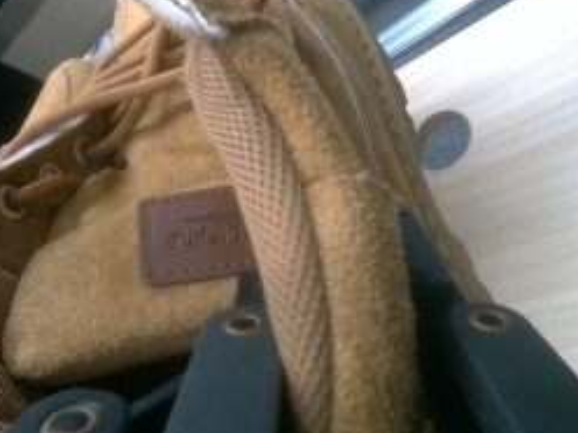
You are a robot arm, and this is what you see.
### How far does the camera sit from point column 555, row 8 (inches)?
13.7

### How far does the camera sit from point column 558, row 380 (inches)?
2.5

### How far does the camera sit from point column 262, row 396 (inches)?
2.5

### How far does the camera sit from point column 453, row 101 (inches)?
15.3

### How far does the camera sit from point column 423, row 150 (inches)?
15.7

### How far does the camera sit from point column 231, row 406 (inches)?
2.4

